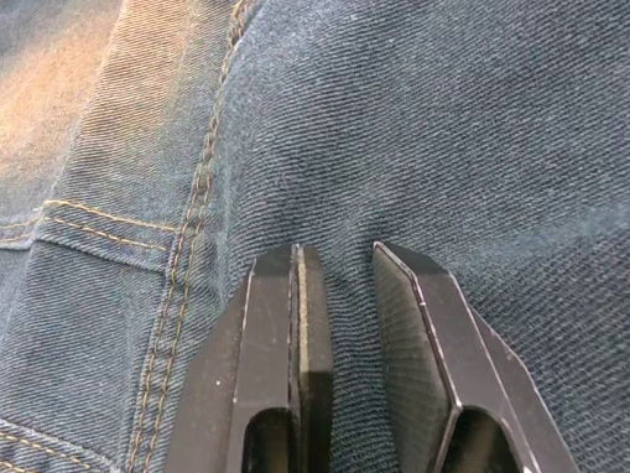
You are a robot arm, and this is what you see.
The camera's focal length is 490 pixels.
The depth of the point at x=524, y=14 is 3.8 in.
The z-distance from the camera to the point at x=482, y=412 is 2.1 in.
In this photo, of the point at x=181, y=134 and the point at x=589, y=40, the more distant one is the point at x=181, y=134.
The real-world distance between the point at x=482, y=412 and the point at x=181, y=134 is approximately 4.6 in.
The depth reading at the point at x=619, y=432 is 2.6 in.
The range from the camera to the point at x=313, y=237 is 3.9 in.
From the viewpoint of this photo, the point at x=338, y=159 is 4.2 in away.
